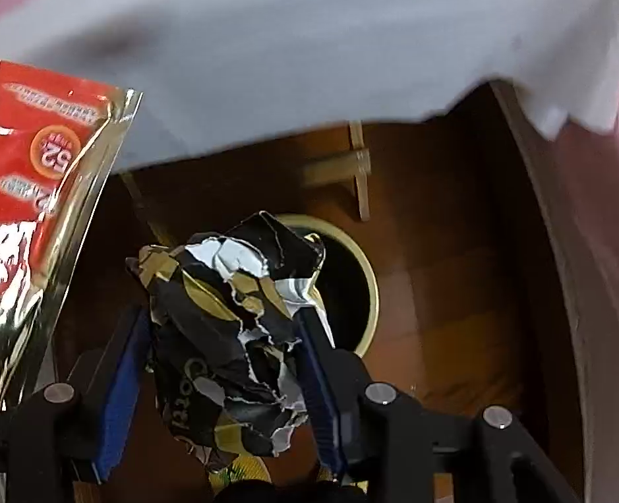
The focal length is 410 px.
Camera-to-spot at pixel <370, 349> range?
73.8cm

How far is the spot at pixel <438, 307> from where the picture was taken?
74.5cm

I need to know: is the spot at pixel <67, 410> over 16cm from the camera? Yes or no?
no

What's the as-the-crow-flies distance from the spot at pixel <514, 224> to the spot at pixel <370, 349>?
35.9cm

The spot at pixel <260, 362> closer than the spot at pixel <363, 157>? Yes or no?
yes

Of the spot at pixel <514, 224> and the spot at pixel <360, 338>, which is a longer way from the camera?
the spot at pixel <514, 224>

